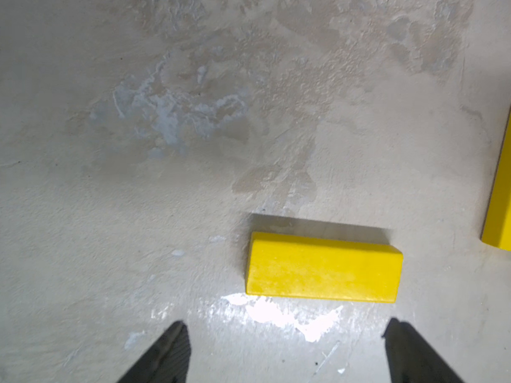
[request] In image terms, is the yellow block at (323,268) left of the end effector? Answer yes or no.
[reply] No
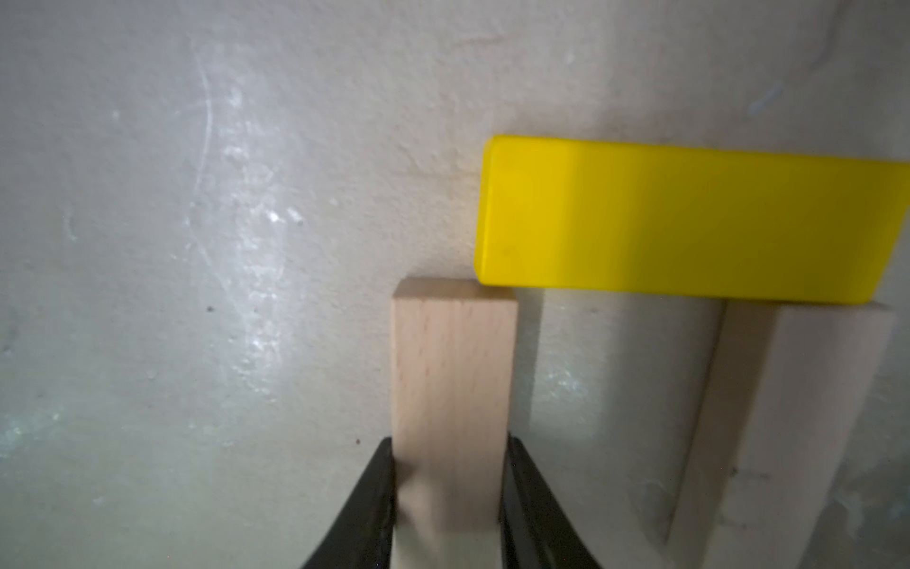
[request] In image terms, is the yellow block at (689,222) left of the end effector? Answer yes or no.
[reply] No
